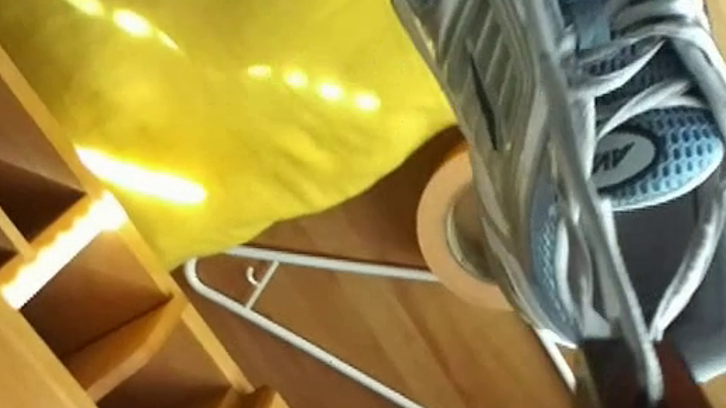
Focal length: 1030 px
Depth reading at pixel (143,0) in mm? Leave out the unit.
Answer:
574
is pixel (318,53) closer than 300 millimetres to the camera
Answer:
No
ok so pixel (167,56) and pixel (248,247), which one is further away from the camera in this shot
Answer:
pixel (248,247)
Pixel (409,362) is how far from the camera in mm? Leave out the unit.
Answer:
785
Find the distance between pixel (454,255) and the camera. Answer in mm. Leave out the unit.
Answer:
697
